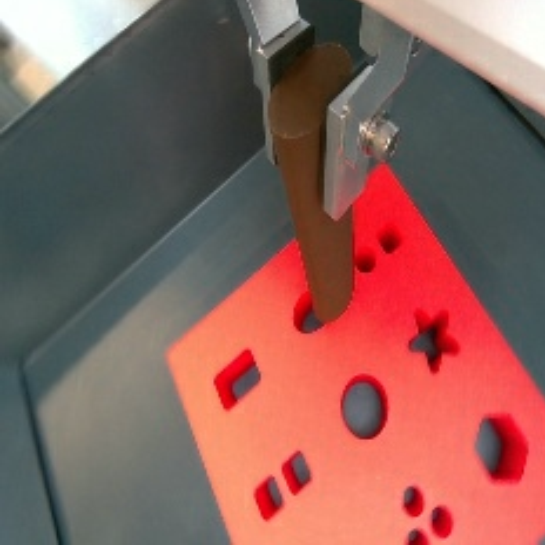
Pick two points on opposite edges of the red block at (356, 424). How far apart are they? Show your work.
Real size ~ 22.9 cm
Opposite edges: (224, 514), (496, 330)
Size in the image = sqrt((496 - 224)**2 + (514 - 330)**2) = 328 px
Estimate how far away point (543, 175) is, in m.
0.354
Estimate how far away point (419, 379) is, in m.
0.275
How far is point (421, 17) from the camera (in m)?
0.072
